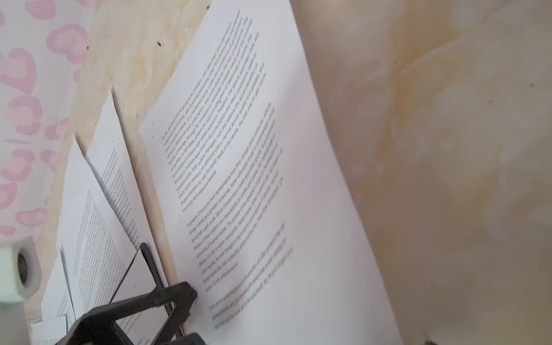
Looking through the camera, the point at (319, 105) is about 17.6cm away.
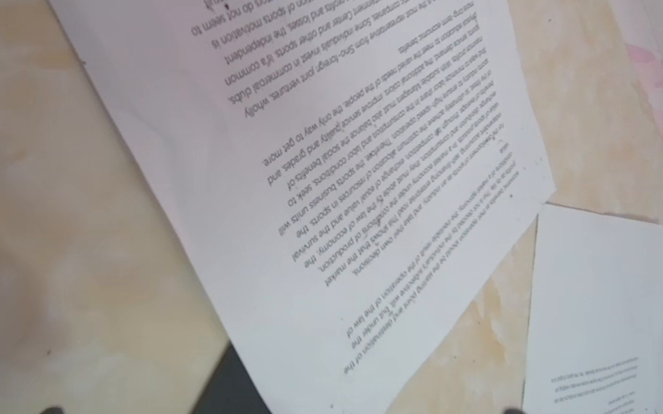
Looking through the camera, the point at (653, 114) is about 39.4cm away.
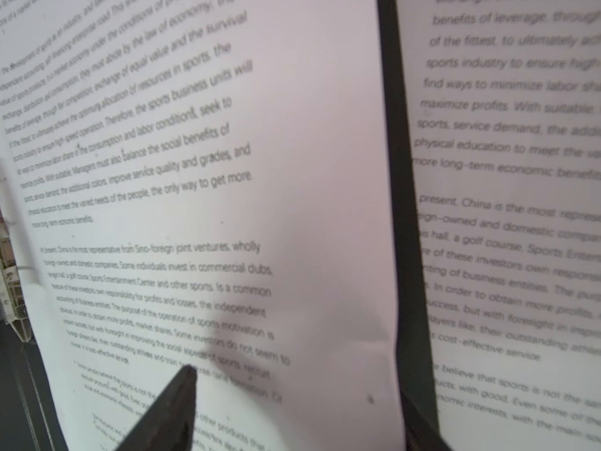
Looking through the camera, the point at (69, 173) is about 11.3cm away.
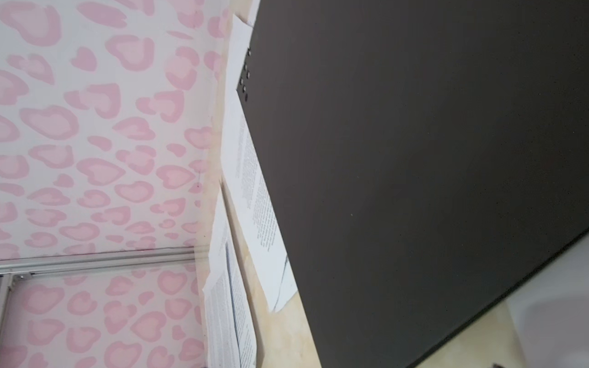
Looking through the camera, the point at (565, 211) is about 7.3cm away.
